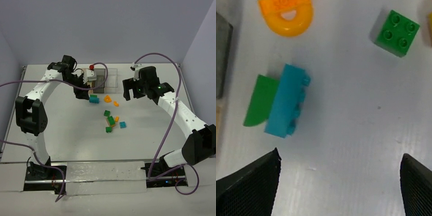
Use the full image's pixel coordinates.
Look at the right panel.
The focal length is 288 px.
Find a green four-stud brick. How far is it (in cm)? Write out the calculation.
Position in the image: (396, 32)
Opposite edges: (388, 50), (405, 17)
Size in the image = √((405 - 388)² + (50 - 17)²) = 37 px
Actual size ≈ 3.4 cm
Distance = focal length · actual size / size in the image = 288 · 3.4 / 37 = 26.5 cm
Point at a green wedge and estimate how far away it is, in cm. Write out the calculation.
Position in the image: (260, 100)
Opposite edges: (254, 125), (269, 77)
Size in the image = √((269 - 254)² + (125 - 77)²) = 50 px
Actual size ≈ 4.4 cm
Distance = focal length · actual size / size in the image = 288 · 4.4 / 50 = 25.3 cm
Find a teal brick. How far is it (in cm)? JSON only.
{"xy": [286, 100], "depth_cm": 25.1}
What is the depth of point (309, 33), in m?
0.280
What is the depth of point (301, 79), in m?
0.251
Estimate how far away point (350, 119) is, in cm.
29.0
